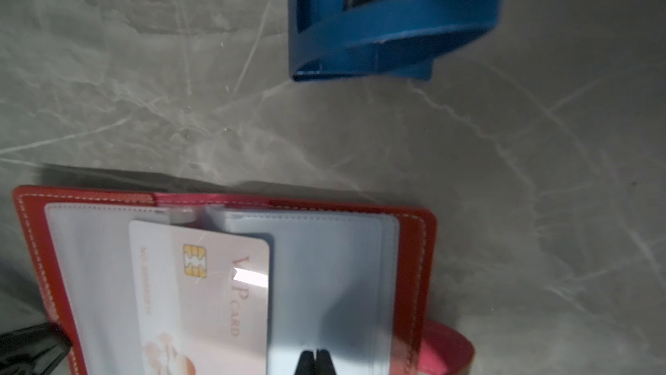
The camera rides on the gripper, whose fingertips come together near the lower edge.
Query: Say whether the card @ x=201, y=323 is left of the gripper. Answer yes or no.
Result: Yes
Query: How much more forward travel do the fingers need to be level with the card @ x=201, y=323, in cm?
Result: 1.6 cm
